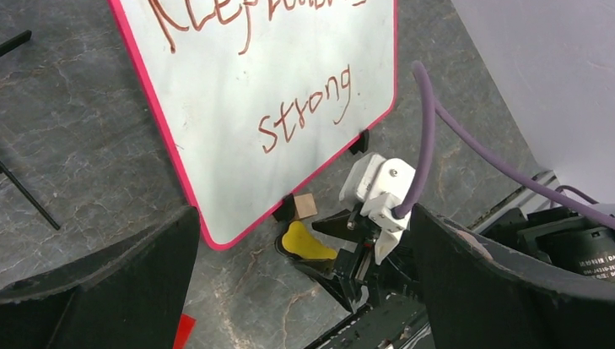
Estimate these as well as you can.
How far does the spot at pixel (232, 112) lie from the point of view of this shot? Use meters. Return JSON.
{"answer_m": 0.302}
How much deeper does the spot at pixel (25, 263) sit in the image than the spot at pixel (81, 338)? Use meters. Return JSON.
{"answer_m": 0.213}
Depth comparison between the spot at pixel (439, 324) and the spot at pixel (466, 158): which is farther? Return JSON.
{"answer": "spot at pixel (466, 158)"}
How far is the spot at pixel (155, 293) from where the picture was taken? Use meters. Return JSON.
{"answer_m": 0.106}
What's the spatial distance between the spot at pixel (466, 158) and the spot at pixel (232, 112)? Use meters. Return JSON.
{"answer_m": 0.477}
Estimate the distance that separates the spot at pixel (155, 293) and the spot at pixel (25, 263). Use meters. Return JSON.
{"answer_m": 0.255}
